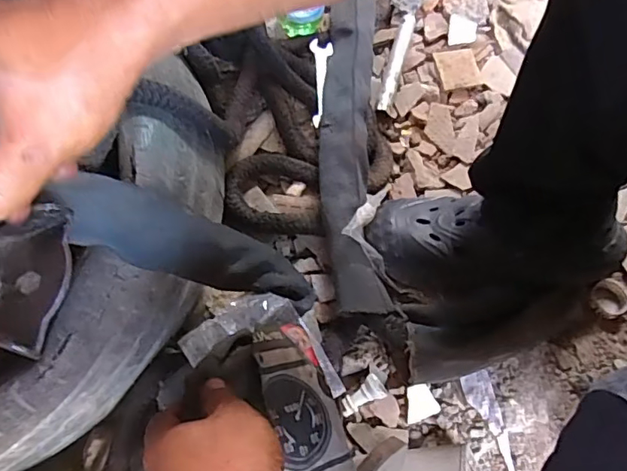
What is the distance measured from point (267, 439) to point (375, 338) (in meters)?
0.310

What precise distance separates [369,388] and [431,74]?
1.476 feet

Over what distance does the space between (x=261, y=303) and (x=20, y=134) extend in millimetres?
282

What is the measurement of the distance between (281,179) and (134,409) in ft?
1.018

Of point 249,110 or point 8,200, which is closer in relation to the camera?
point 8,200

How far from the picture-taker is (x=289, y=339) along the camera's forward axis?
42.0 centimetres

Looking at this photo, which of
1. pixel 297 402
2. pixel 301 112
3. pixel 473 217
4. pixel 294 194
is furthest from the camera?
pixel 301 112

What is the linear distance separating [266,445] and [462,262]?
1.121 ft

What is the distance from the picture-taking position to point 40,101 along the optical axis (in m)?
0.212

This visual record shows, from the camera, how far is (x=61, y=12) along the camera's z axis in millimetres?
215

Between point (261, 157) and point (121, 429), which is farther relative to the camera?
point (261, 157)

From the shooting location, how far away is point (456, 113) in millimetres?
729

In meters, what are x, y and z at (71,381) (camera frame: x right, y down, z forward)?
(-0.184, 0.111, 0.403)

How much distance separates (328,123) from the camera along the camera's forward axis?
0.630 metres

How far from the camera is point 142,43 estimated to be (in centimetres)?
22.7

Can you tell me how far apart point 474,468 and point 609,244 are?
268 millimetres

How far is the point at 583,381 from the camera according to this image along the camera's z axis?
564 millimetres

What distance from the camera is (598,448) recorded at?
282 mm

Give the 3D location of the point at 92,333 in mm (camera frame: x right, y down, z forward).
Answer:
(-171, 76, 408)

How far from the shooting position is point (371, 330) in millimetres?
570

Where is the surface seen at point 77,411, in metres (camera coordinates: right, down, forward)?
(-0.196, 0.146, 0.438)

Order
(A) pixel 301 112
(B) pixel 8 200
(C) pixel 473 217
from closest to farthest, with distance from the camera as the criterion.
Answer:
(B) pixel 8 200
(C) pixel 473 217
(A) pixel 301 112

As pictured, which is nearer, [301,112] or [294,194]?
[294,194]
